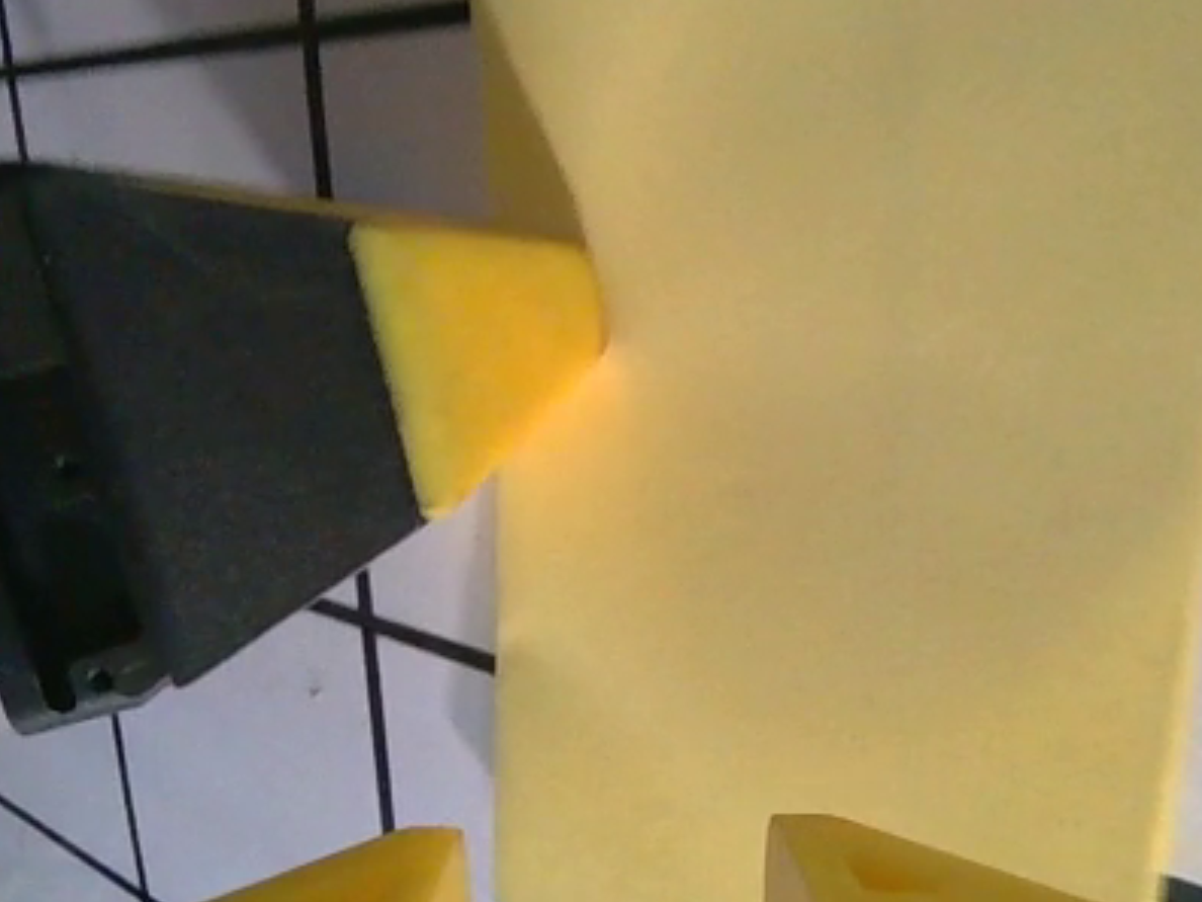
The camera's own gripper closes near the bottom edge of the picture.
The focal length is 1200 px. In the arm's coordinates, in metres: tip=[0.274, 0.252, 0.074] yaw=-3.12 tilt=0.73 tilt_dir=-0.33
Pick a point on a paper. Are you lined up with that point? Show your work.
Paper: pixel (924, 250)
Going straight down, the gripper lands at: (958, 631)
Error right in the picture ≈ -0.005 m
Error up in the picture ≈ 0.044 m
Picture right, in the arm's axes = (cos(yaw), sin(yaw)) = (cos(-3.12), sin(-3.12)) = (-1.000, -0.022)
Picture up, in the arm's axes = (-sin(yaw), cos(yaw)) = (0.022, -1.000)
Move = error right * picture right + error up * picture up = -0.005 * (-1.000, -0.022) + 0.044 * (0.022, -1.000) = (0.006, -0.044) m
Target = tip + move = (0.274, 0.252) + (0.006, -0.044) = (0.280, 0.208) m
Distance to move = sqrt(0.006^2 + (-0.044)^2) = 0.044 m
Lined up (within 0.02 m)? 0.044 >= 0.02, so no
